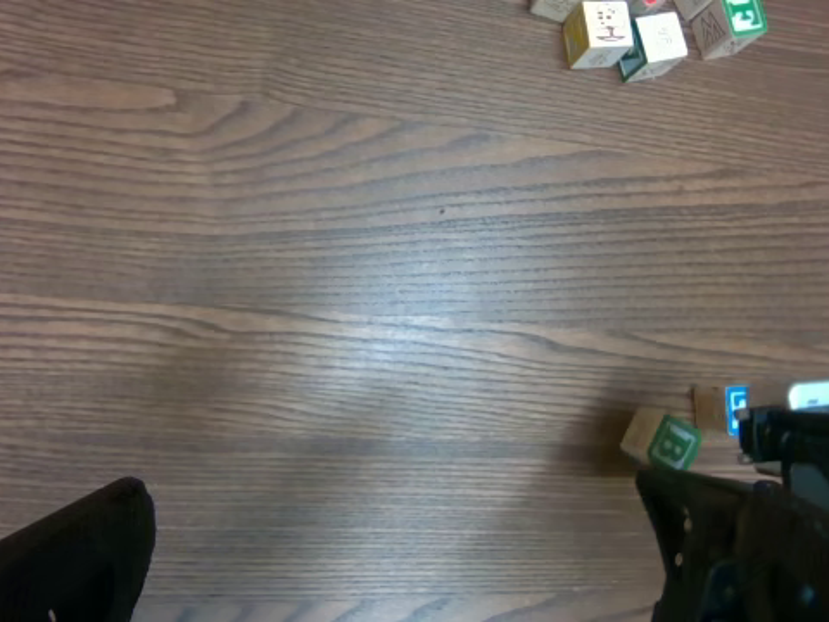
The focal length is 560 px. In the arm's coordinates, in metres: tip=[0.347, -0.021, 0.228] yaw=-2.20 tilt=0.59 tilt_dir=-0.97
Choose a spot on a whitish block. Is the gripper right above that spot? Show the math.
Whitish block: pixel (729, 26)
Spot straight below the gripper: (345, 407)
Error right in the image ≈ 0.240 m
Error up in the image ≈ 0.246 m
Image right, in the arm's axes = (cos(yaw), sin(yaw)) = (cos(-2.20), sin(-2.20)) = (-0.589, -0.808)
Image up, in the arm's axes = (-sin(yaw), cos(yaw)) = (0.808, -0.589)
Move = error right × image right + error up × image up = 0.240 × (-0.589, -0.808) + 0.246 × (0.808, -0.589) = (0.057, -0.339) m
Target = tip + move = (0.347, -0.021) + (0.057, -0.339) = (0.404, -0.360) m
Distance to move = √(0.057² + (-0.339)²) = 0.344 m
Lined up (within 0.02 m)? 0.344 ≥ 0.02, so no
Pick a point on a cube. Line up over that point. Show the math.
Cube: pixel (598, 35)
Spot straight below the gripper: (345, 407)
Error right in the image ≈ 0.146 m
Error up in the image ≈ 0.226 m
Image right, in the arm's axes = (cos(yaw), sin(yaw)) = (cos(-2.20), sin(-2.20)) = (-0.589, -0.808)
Image up, in the arm's axes = (-sin(yaw), cos(yaw)) = (0.808, -0.589)
Move = error right × image right + error up × image up = 0.146 × (-0.589, -0.808) + 0.226 × (0.808, -0.589) = (0.097, -0.251) m
Target = tip + move = (0.347, -0.021) + (0.097, -0.251) = (0.444, -0.272) m
Distance to move = √(0.097² + (-0.251)²) = 0.269 m
Already lined up (within 0.02 m)? 0.269 ≥ 0.02, so no
